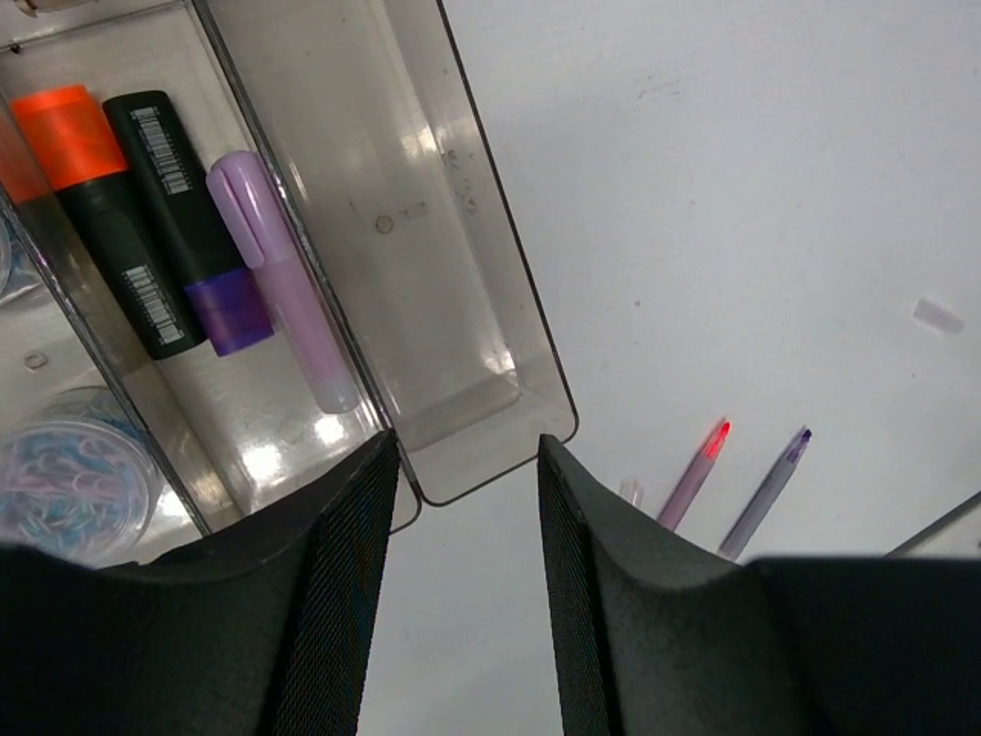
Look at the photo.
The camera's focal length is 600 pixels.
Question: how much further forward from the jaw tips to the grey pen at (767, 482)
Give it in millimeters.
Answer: 119 millimeters.

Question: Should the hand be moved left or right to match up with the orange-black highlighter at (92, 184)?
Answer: Left.

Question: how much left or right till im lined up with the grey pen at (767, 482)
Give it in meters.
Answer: 0.192 meters to the right.

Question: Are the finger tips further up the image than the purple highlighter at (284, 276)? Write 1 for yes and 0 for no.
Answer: 0.

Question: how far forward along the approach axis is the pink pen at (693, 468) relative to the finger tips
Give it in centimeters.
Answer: 11.3 centimeters.

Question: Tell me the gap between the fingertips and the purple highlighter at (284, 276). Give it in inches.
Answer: 5.6 inches.

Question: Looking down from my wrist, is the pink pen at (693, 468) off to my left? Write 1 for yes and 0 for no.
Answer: 0

